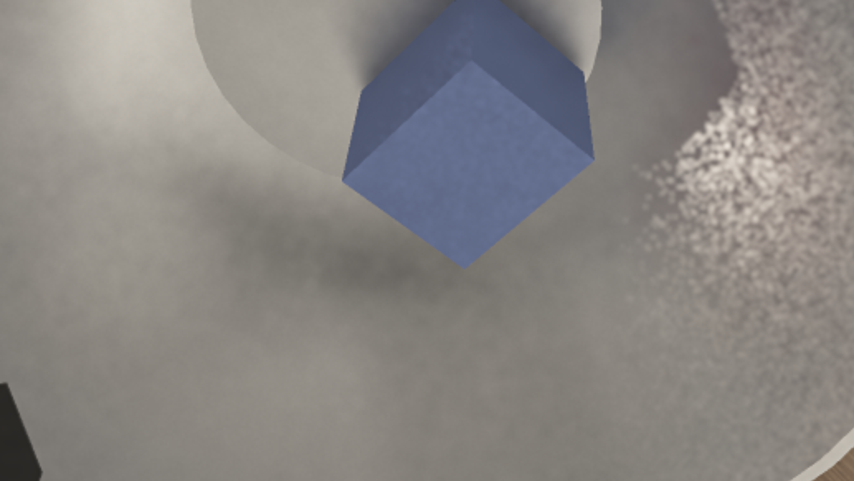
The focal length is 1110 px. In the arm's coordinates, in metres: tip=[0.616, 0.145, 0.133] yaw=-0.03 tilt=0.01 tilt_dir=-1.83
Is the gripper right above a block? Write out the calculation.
Block: at (469, 128)
Spot straight below the gripper: (480, 109)
Offset right in the picture: about -0.002 m
Offset up in the picture: about -0.004 m
Picture right, in the arm's axes = (cos(yaw), sin(yaw)) = (cos(-0.03), sin(-0.03)) = (1.000, -0.030)
Picture up, in the arm's axes = (-sin(yaw), cos(yaw)) = (0.030, 1.000)
Move = offset right * picture right + offset up * picture up = -0.002 * (1.000, -0.030) + (-0.004) * (0.030, 1.000) = (-0.002, -0.004) m
Goal = tip + move = (0.616, 0.145) + (-0.002, -0.004) = (0.614, 0.141) m
Length of the move = sqrt((-0.002)^2 + (-0.004)^2) = 0.004 m
Lined up (within 0.02 m)? 0.004 < 0.02, so yes
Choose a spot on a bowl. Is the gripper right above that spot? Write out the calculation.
Bowl: at (228, 0)
Spot straight below the gripper: (480, 109)
Offset right in the picture: about -0.049 m
Offset up in the picture: about 0.008 m
Picture right, in the arm's axes = (cos(yaw), sin(yaw)) = (cos(-0.03), sin(-0.03)) = (1.000, -0.030)
Picture up, in the arm's axes = (-sin(yaw), cos(yaw)) = (0.030, 1.000)
Move = offset right * picture right + offset up * picture up = -0.049 * (1.000, -0.030) + 0.008 * (0.030, 1.000) = (-0.049, 0.009) m
Goal = tip + move = (0.616, 0.145) + (-0.049, 0.009) = (0.567, 0.154) m
Length of the move = sqrt((-0.049)^2 + 0.009^2) = 0.050 m
Lined up (within 0.02 m)? 0.050 >= 0.02, so no
